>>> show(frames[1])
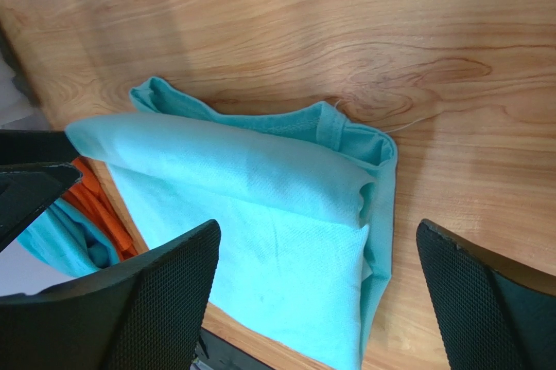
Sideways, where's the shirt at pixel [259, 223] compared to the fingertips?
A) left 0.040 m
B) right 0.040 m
A
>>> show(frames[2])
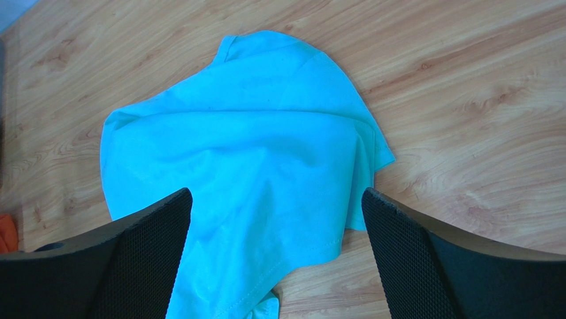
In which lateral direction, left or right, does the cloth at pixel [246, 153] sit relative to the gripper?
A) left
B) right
A
